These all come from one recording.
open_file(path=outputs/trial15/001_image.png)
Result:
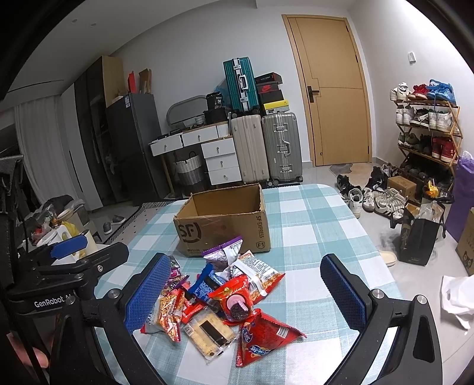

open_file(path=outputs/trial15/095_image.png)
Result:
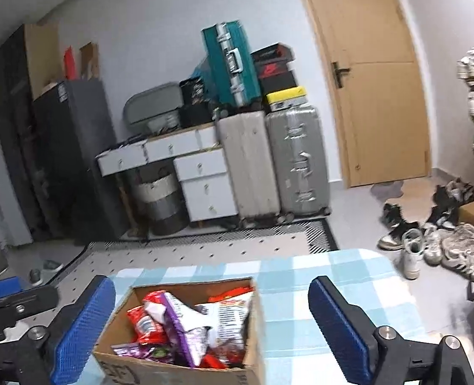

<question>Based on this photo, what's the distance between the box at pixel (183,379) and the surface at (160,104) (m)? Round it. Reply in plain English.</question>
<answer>Straight-line distance, the box at pixel (183,379) to the surface at (160,104): 2.3 metres.</answer>
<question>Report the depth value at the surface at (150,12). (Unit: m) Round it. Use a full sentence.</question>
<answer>The depth of the surface at (150,12) is 2.0 metres.</answer>
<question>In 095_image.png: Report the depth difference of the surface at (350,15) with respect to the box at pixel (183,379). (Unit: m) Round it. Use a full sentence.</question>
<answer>Along the optical axis, the surface at (350,15) is offset behind the box at pixel (183,379) by 1.6 metres.</answer>
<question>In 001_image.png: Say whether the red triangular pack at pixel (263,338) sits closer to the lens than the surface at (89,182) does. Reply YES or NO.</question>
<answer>YES.</answer>
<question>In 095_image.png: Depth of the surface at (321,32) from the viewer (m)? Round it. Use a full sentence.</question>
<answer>The distance from the camera to the surface at (321,32) is 2.0 metres.</answer>
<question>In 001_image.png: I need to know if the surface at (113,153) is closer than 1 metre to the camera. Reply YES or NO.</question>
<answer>NO.</answer>
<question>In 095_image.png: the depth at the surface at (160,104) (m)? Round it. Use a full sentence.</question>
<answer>The surface at (160,104) has a depth from the camera of 2.2 metres.</answer>
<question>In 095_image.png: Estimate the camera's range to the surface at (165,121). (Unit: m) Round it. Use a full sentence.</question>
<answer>The photo places the surface at (165,121) at a depth of 2.2 metres.</answer>
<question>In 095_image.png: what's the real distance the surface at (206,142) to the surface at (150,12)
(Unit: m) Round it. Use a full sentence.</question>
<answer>In the real scene, the surface at (206,142) and the surface at (150,12) are separated by 1.6 metres, point to point.</answer>
